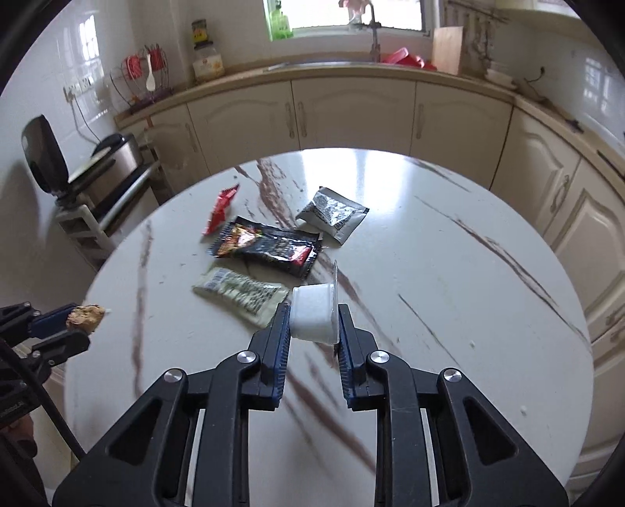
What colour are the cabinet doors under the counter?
The cabinet doors are cream.
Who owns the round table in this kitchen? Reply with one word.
Unknown
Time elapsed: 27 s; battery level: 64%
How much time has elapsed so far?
So far, 27 s have elapsed.
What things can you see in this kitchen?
I can see a round table with several wrappers on it, a gripper holding a small white container, cabinets, a counter with a sink and faucet, and a bin with its lid open.
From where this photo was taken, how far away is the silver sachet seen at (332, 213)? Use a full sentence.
In camera coordinates, the silver sachet seen at (332, 213) has a depth of 21.9 centimeters.
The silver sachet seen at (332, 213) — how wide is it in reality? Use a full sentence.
A grasp on the silver sachet seen at (332, 213) requires a jaw opening of about 4.8 centimeters.
